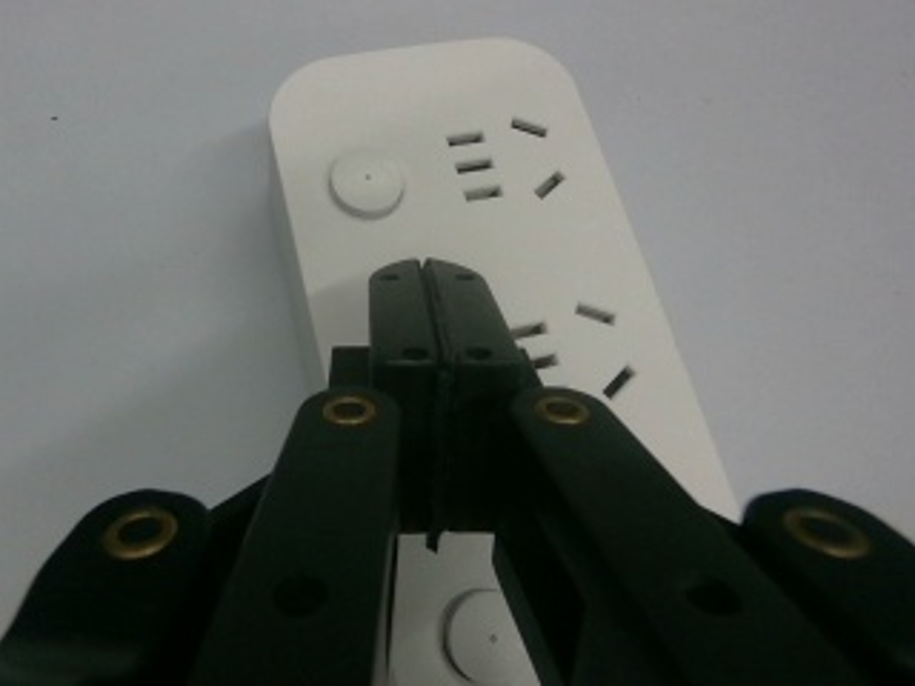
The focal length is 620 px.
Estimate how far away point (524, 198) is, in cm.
12.5
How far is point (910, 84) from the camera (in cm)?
18.9
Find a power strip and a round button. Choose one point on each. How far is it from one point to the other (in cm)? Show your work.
Power strip: at (438, 150), depth ≈ 12.7 cm
Round button: at (367, 178), depth ≈ 12.2 cm
Difference in the image plane ≈ 1.6 cm
Depth difference = 12.7 - 12.2 = 0.5 cm
Distance = √(difference in the image plane² + depth difference²) = √(1.6² + 0.5²) = 1.7 cm
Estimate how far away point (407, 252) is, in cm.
11.9
